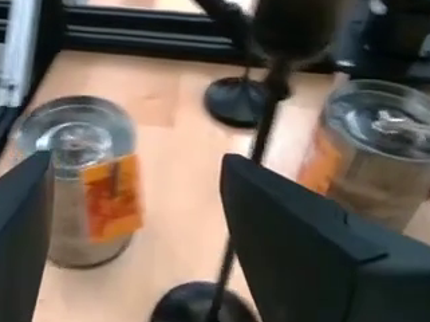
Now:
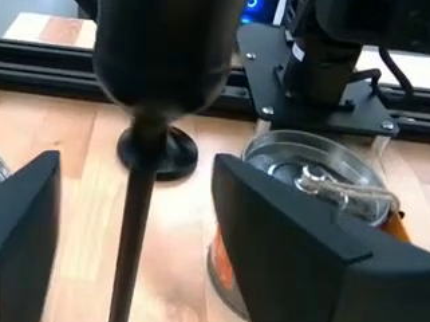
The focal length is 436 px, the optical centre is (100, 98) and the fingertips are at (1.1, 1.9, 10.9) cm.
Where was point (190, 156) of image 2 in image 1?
[265, 105]
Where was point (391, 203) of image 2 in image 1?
out of view
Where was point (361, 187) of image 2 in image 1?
out of view
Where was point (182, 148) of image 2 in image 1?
[263, 99]
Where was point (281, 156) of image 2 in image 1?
[360, 102]
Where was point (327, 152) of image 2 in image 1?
[404, 97]
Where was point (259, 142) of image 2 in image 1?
[339, 91]
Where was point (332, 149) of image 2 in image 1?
[410, 95]
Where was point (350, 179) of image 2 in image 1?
[425, 120]
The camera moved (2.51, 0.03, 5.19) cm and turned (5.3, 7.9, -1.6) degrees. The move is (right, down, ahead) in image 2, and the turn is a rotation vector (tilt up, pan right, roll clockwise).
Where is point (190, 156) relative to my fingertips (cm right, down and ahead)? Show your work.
Match in image 1: (265, 105)
Lens distortion: small
Without the rotation = (265, 105) rotated by (-5.3, -7.9, 1.6) degrees = (199, 148)
Disparity in x = 199 - 190 = 9 px, too small to triangulate
Estimated depth ≈ 36.0 cm
Right of the camera = (x - centre x) · depth / focal length = (190 - 100) · 36.0 / 436 = 7.4 cm
Down from the camera = (y - centre y) · depth / focal length = (156 - 98) · 36.0 / 436 = 4.8 cm
Offset = (right, down, depth) - fingertips = (7.4, 4.8, 36.0) - (1.1, 1.9, 10.9) = (6.3, 2.9, 25.1) cm
Between the fingers? no
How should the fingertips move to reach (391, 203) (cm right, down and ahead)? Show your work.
Match in image 1: out of view, so can't triangulate
Estimated depth ≈ 21.5 cm
Right of the camera ≈ 14.5 cm
Down from the camera ≈ 5.2 cm
Offset = (right, down, depth) - fingertips = (14.5, 5.2, 21.5) - (1.1, 1.9, 10.9) = (13.4, 3.3, 10.6) cm
Between the fingers? no
